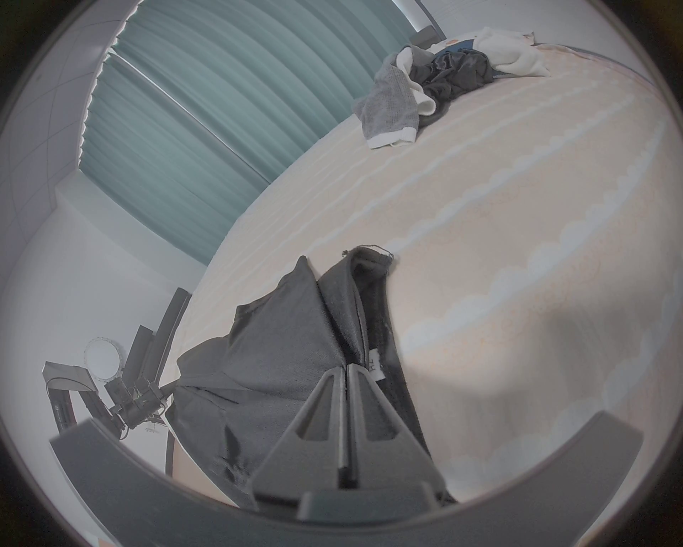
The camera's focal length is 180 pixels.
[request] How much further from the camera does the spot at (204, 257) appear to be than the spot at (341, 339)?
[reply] 208.0 centimeters
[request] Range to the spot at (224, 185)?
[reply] 149.9 centimeters
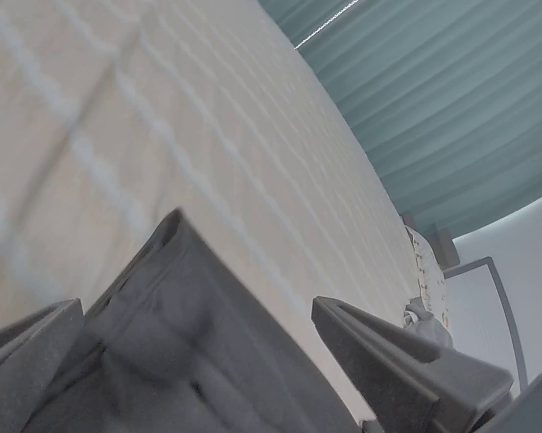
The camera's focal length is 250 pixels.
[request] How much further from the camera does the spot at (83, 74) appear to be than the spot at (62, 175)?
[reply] 2.3 centimeters
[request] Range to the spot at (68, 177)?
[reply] 12.0 centimeters
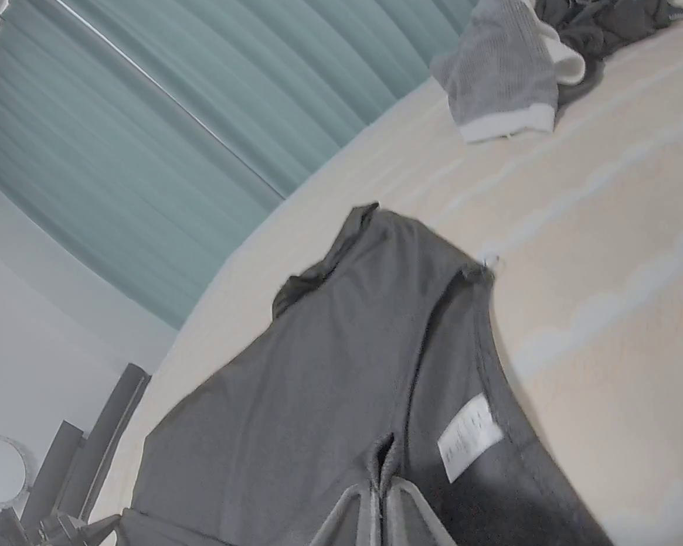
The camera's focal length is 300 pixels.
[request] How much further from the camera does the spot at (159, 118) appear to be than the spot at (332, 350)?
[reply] 133.5 centimeters
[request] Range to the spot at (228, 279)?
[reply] 94.3 centimeters
